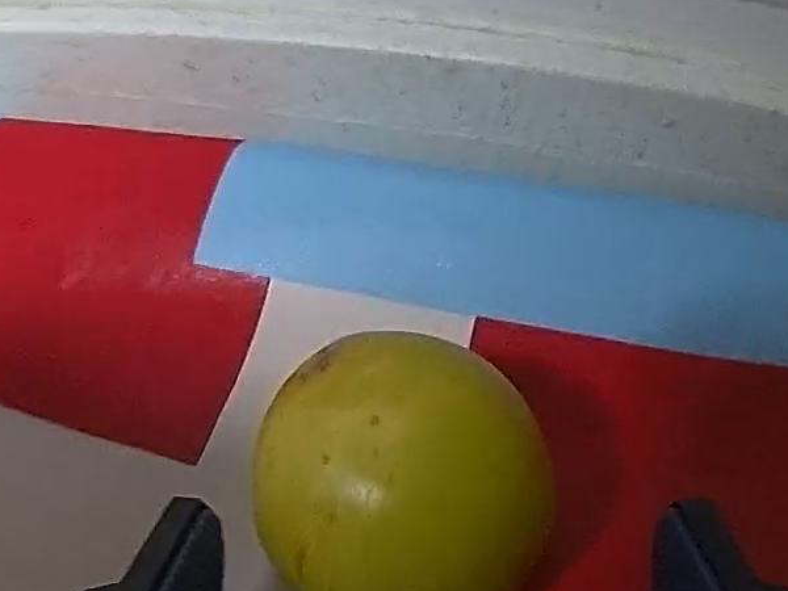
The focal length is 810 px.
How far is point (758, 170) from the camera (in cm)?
17.5
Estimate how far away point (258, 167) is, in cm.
19.1
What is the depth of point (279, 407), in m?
0.120
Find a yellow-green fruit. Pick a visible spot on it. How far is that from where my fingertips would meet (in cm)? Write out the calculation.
Where the fingertips would meet: at (443, 513), depth ≈ 12.9 cm
Yellow-green fruit: at (399, 468), depth ≈ 10.7 cm
Forward = object depth − fingertip depth = 10.7 − 12.9 = -2.2 cm
Right of the fingertips ≈ -0.6 cm
Down from the fingertips ≈ -1.3 cm
Total distance = √(forward² + right² + down²) = √((-2.2)² + (-0.6)² + (-1.3)²) = 2.6 cm
